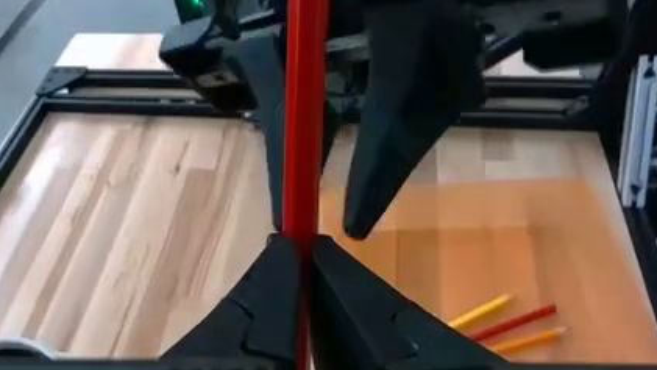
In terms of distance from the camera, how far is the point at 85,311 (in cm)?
50.0

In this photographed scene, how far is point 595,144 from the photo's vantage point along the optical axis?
2.015 ft

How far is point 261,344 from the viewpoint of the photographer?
6.2cm

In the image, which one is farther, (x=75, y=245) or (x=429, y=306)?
(x=75, y=245)

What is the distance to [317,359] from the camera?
9.2 cm

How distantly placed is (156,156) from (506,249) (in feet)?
1.380

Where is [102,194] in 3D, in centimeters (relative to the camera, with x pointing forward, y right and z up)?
(59.4, -27.9, -1.2)

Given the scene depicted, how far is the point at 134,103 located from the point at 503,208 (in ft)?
1.585

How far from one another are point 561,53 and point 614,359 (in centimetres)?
37.3

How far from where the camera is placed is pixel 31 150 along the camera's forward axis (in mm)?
642

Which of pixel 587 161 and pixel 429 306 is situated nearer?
pixel 429 306

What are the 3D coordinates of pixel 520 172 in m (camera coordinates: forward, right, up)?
(0.595, 0.211, 0.014)

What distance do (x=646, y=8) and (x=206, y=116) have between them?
494 millimetres

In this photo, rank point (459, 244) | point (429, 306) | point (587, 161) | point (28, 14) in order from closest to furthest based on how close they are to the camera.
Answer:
point (429, 306), point (459, 244), point (587, 161), point (28, 14)

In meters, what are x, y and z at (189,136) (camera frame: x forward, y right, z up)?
(0.648, -0.184, 0.064)

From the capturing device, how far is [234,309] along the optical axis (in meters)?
0.070

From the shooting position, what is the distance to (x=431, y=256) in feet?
1.746

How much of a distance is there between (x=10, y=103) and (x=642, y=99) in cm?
222.2

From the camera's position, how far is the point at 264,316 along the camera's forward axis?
0.068 m

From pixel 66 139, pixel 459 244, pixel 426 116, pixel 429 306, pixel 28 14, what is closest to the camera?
pixel 426 116

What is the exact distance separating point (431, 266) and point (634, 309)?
173 millimetres

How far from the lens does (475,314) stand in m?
0.491

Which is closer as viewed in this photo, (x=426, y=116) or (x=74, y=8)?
(x=426, y=116)
